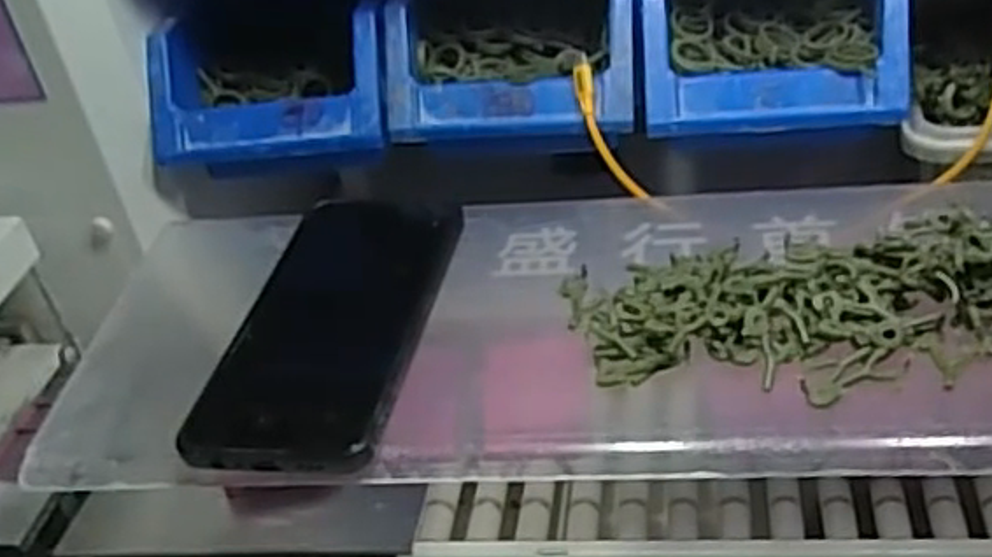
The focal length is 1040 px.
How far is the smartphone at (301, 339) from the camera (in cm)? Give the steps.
Edges: (375, 201), (259, 473)
True span parallel to the image plane ≈ 12.5 cm
Span in the image = √((375 − 259)² + (473 − 201)²) = 296 px
Distance = focal length × true span ÷ span in the image = 1040 × 12.5 ÷ 296 = 43.9 cm
